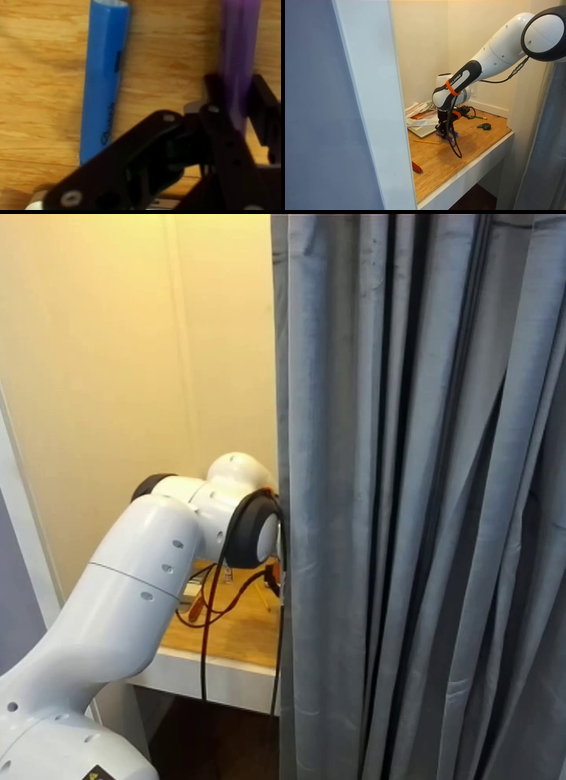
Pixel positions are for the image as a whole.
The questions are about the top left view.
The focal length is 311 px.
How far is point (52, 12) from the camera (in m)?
0.155
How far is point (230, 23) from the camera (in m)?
0.145
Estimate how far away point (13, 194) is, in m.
0.198
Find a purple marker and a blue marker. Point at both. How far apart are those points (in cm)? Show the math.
Purple marker: at (240, 27), depth ~ 14.4 cm
Blue marker: at (102, 77), depth ~ 15.2 cm
Offset in the image plane ~ 7.0 cm
Depth offset = 15.2 - 14.4 = 0.8 cm
Distance = sqrt(offset in the image plane**2 + depth offset**2) = sqrt(7.0**2 + 0.8**2) = 7.0 cm
